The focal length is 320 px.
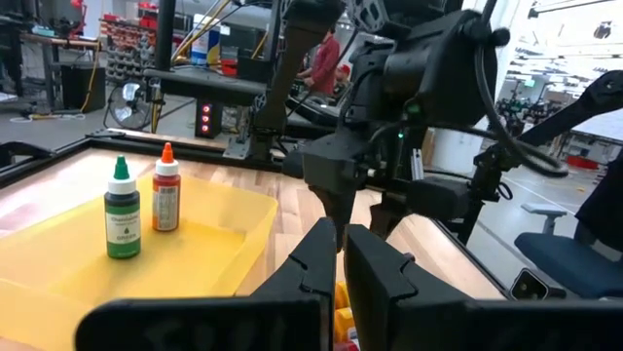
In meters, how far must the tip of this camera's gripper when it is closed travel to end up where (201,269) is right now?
0.265

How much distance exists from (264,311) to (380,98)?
0.255 meters

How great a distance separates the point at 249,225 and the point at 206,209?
64 mm

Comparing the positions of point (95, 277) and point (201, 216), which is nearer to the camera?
point (95, 277)

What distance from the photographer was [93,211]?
1.255 ft

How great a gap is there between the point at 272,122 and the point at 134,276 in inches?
19.25

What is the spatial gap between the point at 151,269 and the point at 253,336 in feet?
1.076

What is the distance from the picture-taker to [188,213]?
0.423m

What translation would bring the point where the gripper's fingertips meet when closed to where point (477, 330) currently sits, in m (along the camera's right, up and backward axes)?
(0.009, 0.001, 0.072)

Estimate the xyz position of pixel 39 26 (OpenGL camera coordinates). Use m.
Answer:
(-2.570, 1.416, -2.921)

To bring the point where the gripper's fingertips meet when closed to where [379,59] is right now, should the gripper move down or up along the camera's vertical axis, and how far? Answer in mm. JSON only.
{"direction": "up", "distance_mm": 119}

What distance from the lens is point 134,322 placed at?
0.035 meters

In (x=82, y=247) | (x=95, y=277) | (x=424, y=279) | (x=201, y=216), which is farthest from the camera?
(x=201, y=216)

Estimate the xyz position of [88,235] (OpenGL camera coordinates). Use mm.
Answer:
(-249, -63, -343)

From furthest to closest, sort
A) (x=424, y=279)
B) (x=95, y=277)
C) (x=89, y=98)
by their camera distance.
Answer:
(x=89, y=98) → (x=95, y=277) → (x=424, y=279)

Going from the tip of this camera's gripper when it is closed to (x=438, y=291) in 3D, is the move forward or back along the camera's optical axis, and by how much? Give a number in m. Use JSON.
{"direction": "back", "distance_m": 0.048}

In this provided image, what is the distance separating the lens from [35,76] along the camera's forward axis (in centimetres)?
313.0

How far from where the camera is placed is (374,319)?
0.236 ft

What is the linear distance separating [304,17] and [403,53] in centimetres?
32.5

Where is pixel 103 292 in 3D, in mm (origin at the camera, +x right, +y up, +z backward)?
(-189, -103, -280)

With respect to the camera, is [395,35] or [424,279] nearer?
[424,279]

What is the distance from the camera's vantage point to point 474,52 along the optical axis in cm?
20.0

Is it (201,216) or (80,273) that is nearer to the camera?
(80,273)

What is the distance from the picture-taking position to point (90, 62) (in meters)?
3.291

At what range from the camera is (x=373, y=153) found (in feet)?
0.879

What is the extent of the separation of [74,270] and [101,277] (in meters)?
0.028

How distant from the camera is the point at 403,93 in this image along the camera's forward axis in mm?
249
